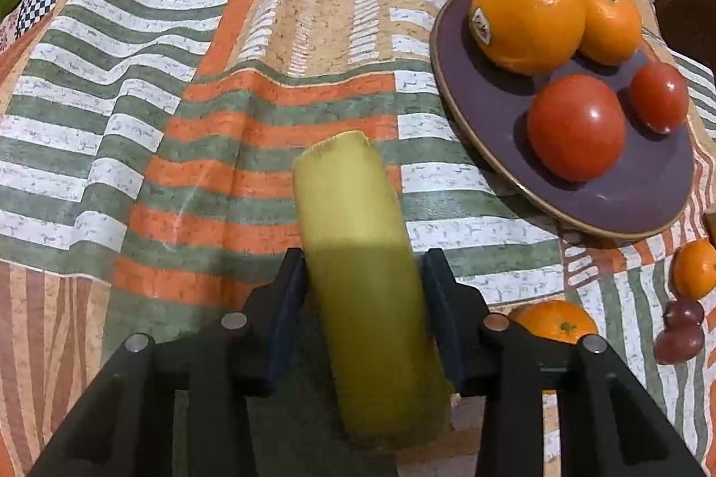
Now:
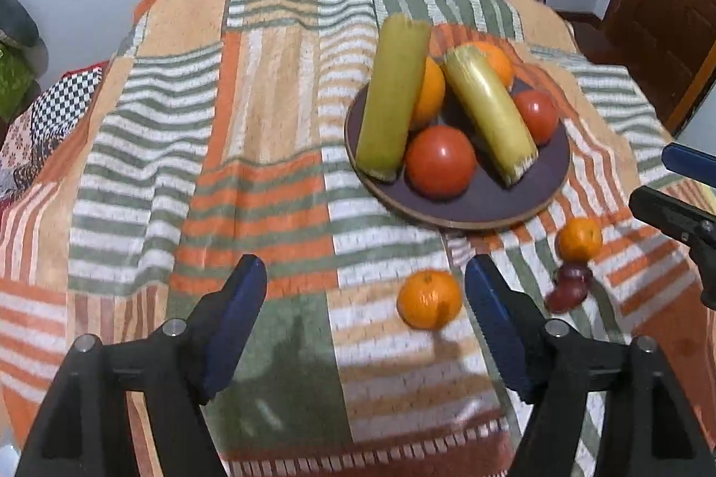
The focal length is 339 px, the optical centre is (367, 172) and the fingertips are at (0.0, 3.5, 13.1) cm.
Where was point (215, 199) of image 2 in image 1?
[207, 126]
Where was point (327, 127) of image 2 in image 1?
[405, 39]
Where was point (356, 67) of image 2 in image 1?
out of view
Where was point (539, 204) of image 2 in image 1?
[678, 212]
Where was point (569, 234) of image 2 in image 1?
[693, 261]
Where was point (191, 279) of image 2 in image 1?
[151, 266]
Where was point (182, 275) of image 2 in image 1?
[135, 259]
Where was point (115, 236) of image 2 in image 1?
[51, 173]
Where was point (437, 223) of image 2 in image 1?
[560, 219]
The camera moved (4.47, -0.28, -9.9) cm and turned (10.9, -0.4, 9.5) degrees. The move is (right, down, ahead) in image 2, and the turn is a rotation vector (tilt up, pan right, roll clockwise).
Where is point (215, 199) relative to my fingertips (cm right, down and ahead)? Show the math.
In image 1: (207, 126)
Lens distortion: too large to triangulate
Depth: about 24.2 cm
Right of the camera: about -11.8 cm
Down from the camera: about 2.2 cm
From the fingertips = (right, down, depth) - fingertips = (-11.8, 2.2, 24.2) - (0.0, 3.5, 13.1) = (-11.8, -1.3, 11.1) cm
Would the fingertips close on that exact spot? no
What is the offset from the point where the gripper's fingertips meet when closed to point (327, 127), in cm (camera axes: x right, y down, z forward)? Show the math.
In image 1: (405, 39)
Lens distortion: small
Corrected for the turn = (405, 39) rotated by (-10.9, 0.4, -9.5) degrees = (389, 104)
Disparity in x = 389 - 327 = 62 px
Pixels from centre = 389 - 367 = 22 px
Depth = (focal length * move right - pixels from centre * move ahead) / disparity = (339 * 4.47 - 22 * (-9.9)) / 62 = (1515.33 - (-217.8)) / 62 = 1733.13 / 62 = 28.0 cm
Right of the camera = (x - centre x) * depth / focal length = (327 - 367) * 28.0 / 339 = -3.3 cm
Down from the camera = (y - centre y) * depth / focal length = (127 - 172) * 28.0 / 339 = -3.7 cm
From the fingertips = (right, down, depth) - fingertips = (-3.3, -3.7, 28.0) - (0.0, 3.5, 13.1) = (-3.3, -7.2, 14.9) cm
Would the fingertips close on that exact spot? no
